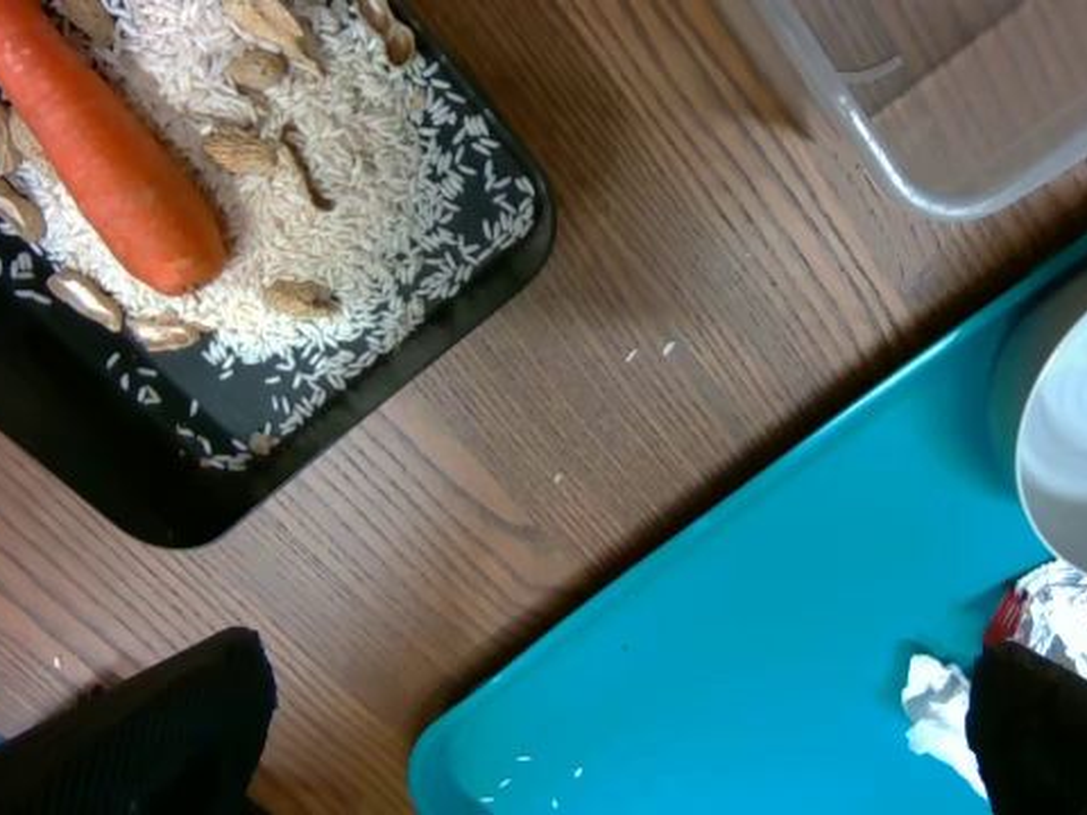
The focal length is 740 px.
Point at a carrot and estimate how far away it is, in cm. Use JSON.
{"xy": [146, 207], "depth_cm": 21.4}
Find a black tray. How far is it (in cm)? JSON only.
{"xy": [35, 365], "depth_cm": 24.9}
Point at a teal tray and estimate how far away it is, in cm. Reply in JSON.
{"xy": [698, 700], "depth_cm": 32.0}
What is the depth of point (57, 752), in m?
0.06
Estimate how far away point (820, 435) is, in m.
0.26
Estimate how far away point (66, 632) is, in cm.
30.9
